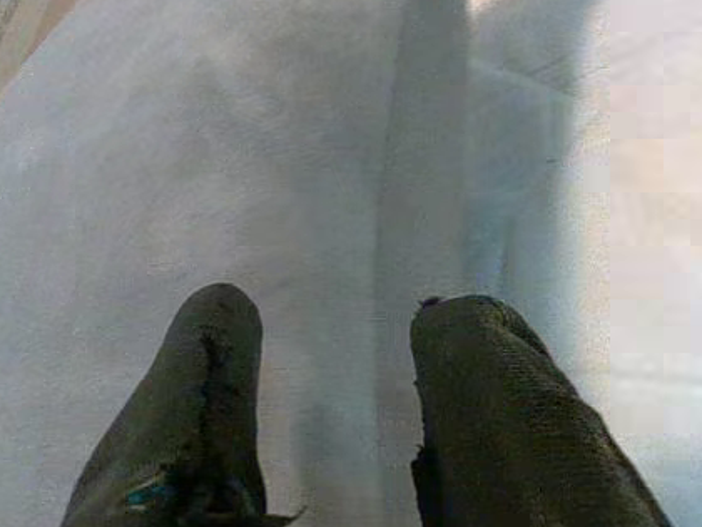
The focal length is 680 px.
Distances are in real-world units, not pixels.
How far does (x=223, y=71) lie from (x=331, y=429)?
0.111 meters

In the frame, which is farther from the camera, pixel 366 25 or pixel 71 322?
pixel 366 25

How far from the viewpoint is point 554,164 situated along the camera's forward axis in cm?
25.5

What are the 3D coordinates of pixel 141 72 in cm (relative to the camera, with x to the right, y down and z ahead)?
(-6.3, -5.7, 20.0)

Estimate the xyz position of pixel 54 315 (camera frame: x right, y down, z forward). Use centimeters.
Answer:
(-7.2, 1.3, 15.9)

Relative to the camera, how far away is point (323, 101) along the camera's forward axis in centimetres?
18.3

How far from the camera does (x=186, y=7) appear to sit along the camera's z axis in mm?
216

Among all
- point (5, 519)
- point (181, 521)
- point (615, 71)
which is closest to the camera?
point (181, 521)

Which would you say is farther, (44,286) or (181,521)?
(44,286)

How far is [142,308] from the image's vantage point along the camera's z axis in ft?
0.497

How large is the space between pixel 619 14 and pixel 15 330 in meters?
0.238

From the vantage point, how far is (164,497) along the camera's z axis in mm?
61

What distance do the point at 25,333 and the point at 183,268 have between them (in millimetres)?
43

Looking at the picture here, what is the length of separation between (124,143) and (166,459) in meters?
0.137

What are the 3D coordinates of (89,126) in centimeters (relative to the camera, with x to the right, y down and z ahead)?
(-7.6, -4.0, 19.3)

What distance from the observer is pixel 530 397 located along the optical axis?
0.072 metres

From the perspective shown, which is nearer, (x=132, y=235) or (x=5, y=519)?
(x=5, y=519)

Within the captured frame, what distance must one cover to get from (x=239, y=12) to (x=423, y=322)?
0.144 m

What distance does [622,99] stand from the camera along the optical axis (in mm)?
252

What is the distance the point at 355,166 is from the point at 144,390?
0.108 m

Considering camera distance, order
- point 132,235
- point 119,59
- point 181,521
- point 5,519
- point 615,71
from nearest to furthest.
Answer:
1. point 181,521
2. point 5,519
3. point 132,235
4. point 119,59
5. point 615,71

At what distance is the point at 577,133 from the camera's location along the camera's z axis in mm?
255

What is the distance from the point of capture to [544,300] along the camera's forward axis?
235 mm
